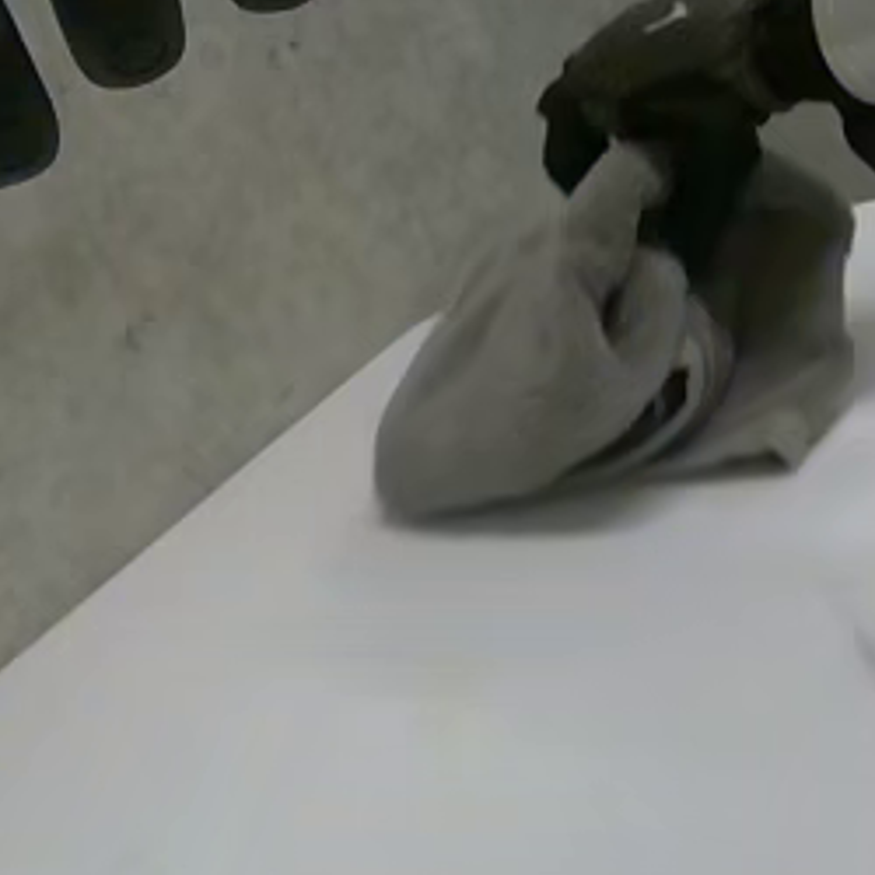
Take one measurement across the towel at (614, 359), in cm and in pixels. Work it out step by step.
Actual size: about 12.3 cm
Endpoints: (588, 177), (632, 475)
Size in pixels = sqrt((632 - 588)^2 + (475 - 177)^2) = 301 px
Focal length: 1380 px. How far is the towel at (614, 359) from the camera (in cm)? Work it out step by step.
Distance = focal length * actual size / size in pixels = 1380 * 12.3 / 301 = 56.4 cm
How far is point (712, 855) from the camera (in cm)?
36.1
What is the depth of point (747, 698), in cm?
41.5
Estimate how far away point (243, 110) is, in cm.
89.5
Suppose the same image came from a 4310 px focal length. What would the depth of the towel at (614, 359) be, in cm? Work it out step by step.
Distance = focal length * actual size / size in pixels = 4310 * 12.3 / 301 = 176.1 cm
